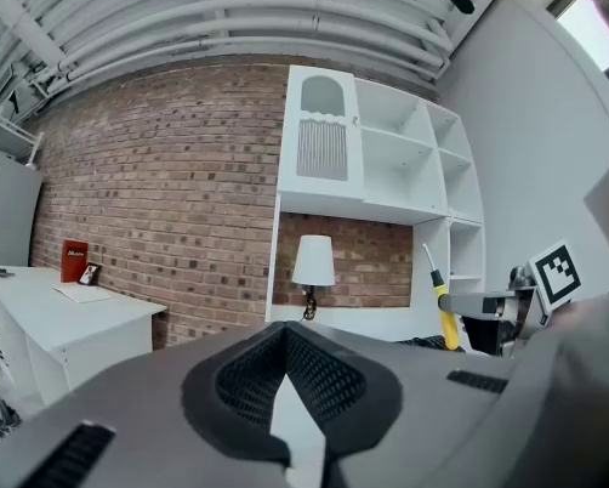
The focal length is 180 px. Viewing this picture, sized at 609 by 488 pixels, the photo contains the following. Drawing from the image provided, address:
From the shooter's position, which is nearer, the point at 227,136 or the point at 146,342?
the point at 146,342

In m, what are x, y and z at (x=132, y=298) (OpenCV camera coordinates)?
(-0.899, 0.306, 0.719)

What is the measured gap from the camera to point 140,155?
0.781m

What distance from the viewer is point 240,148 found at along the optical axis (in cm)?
88.1

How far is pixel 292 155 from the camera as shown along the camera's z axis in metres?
0.586

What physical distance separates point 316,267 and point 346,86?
0.779 metres

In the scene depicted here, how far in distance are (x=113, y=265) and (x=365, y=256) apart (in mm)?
1403

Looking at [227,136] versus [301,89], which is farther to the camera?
[227,136]

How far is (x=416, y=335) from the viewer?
784 mm

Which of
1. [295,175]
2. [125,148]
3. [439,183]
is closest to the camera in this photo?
[295,175]

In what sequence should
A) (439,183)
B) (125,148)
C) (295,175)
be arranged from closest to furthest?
(295,175)
(439,183)
(125,148)

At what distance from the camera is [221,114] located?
0.876 m

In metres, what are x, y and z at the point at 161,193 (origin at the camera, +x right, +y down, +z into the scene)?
(-0.764, -0.268, 0.797)

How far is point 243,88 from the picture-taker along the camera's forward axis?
91.2cm

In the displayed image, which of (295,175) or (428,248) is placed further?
(428,248)

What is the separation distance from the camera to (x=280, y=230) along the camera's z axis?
879 mm

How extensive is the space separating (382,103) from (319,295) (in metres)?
1.055

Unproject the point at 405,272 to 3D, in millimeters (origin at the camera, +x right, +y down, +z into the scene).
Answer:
(563, 161, 971)

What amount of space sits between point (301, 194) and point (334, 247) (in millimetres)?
394

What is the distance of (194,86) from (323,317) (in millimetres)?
1611

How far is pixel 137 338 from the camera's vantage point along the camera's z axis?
0.544 meters

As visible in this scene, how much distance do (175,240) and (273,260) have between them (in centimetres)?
60.3

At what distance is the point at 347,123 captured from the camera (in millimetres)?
629
